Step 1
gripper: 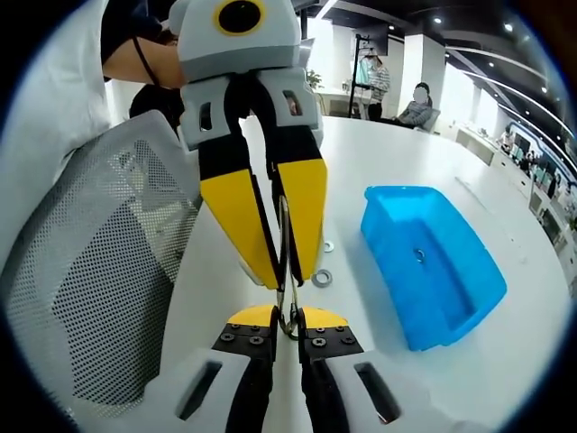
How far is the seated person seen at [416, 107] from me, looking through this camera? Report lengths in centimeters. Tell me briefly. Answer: It's roughly 163.2 cm from the lens.
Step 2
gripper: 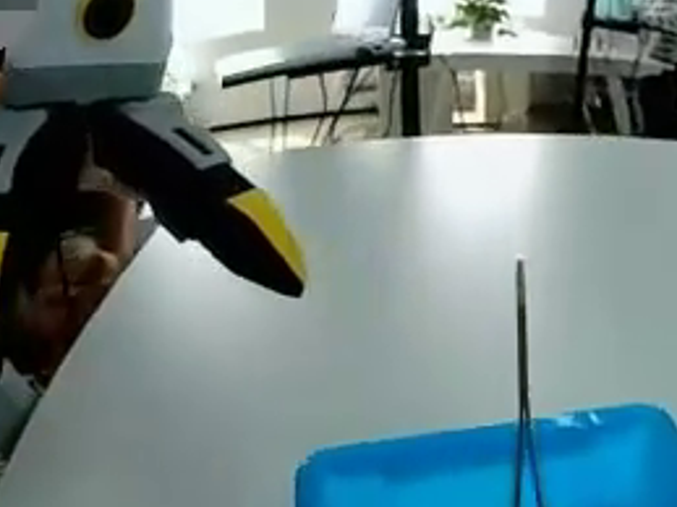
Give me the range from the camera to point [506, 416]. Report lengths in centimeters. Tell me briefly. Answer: Maybe 23.4 cm.
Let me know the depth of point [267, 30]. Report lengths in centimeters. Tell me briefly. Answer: The camera is 396.5 cm from point [267, 30].
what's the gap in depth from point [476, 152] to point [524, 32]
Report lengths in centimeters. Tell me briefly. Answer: Something like 273.4 cm.
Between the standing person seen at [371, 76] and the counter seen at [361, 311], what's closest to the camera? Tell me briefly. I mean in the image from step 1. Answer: That would be the counter.
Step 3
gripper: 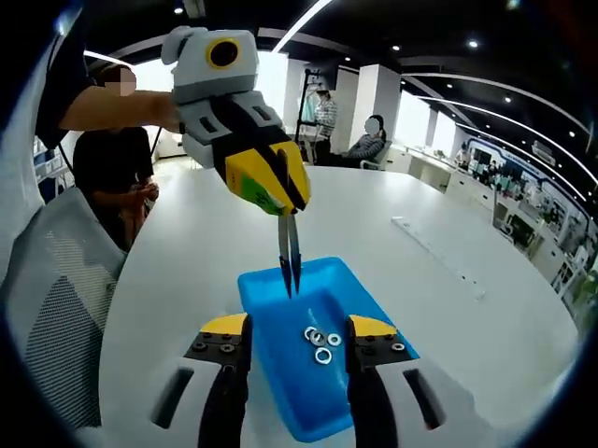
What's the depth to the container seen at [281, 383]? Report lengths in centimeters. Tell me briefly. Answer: Roughly 13.9 cm.
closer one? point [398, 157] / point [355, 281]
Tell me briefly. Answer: The closer one is point [355, 281].
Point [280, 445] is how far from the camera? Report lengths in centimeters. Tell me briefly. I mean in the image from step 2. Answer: I'd say 24.1 cm.
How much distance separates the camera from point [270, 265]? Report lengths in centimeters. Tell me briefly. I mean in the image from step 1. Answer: About 6.7 cm from the camera.
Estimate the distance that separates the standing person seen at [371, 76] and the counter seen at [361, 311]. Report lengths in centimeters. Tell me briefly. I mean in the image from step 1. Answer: Close to 207.4 cm.
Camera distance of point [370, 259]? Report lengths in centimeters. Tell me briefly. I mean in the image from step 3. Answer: Roughly 31.8 cm.
